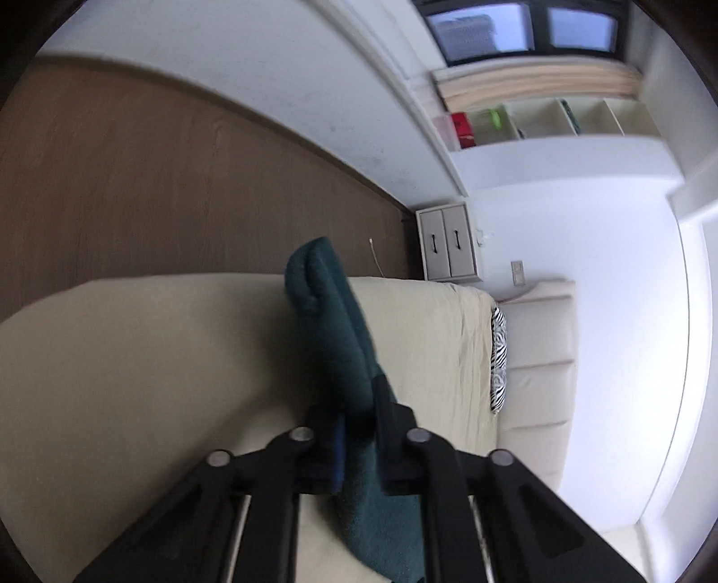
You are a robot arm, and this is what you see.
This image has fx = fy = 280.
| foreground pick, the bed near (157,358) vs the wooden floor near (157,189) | The bed |
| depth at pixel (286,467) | 0.06 metres |
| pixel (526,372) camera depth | 1.53 metres |
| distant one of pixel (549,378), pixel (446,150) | Pixel (549,378) |
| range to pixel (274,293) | 0.13 metres |
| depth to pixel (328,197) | 1.06 metres |
